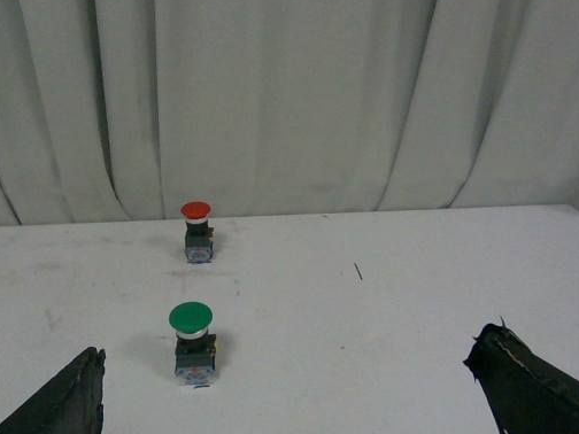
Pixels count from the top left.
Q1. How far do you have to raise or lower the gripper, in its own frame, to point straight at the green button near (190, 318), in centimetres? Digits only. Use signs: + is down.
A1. 18.5

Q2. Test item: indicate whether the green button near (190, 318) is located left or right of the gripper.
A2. left

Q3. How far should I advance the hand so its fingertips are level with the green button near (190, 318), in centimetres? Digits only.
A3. 23.9

